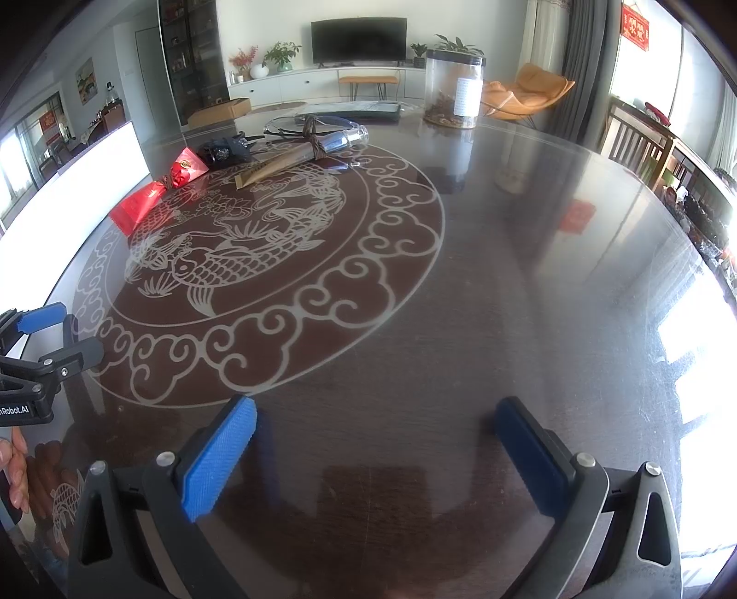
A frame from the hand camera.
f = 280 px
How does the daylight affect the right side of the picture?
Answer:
Bright light coming in from the right makes strong, washed-out glare on the glossy tabletop.
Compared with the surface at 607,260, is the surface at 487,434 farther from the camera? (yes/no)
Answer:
No.
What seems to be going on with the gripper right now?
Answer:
Held open over the table, not grasping anything
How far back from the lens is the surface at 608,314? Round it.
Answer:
About 6 in.
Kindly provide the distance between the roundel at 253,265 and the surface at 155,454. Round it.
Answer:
About 5 in.
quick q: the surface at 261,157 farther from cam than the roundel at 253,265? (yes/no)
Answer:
Yes.
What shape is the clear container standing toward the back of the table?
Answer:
Cylindrical
